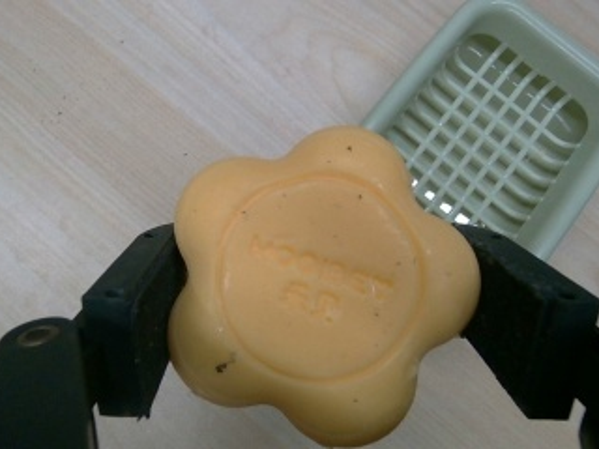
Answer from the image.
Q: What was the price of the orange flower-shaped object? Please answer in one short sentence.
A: The price cannot be determined from the photo.
Q: What's the depth of the orange flower-shaped soap at 324,285 in this frame? Give it in cm. Roughly is fine. Digits only.
A: 7
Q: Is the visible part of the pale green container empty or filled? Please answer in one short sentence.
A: The visible part of the pale green container is empty.
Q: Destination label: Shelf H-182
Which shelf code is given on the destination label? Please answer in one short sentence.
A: The destination label gives the shelf code H-182.
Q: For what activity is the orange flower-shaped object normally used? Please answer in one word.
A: Washing
Q: What distance is point 148,49 from the camera at? Give it in cm. Roughly is fine. Digits only.
A: 18
